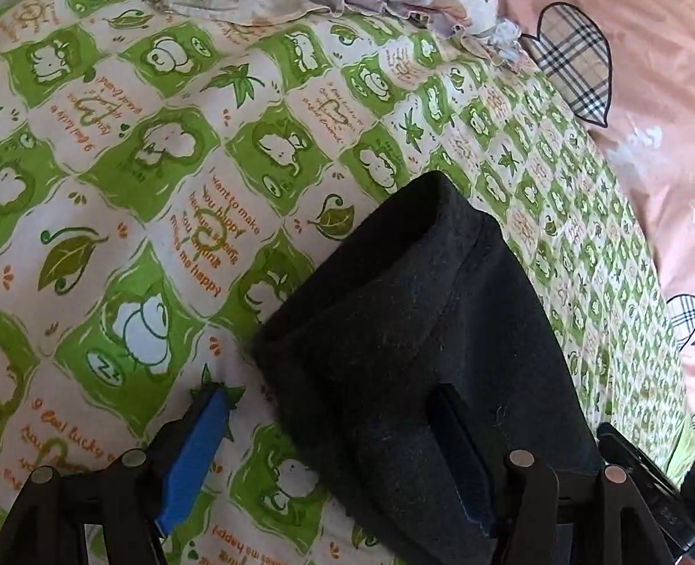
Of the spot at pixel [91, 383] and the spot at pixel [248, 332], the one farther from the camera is the spot at pixel [248, 332].
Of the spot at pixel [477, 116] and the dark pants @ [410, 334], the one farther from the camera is the spot at pixel [477, 116].
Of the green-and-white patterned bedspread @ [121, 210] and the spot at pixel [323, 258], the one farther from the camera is the spot at pixel [323, 258].
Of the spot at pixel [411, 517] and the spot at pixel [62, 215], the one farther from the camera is the spot at pixel [411, 517].
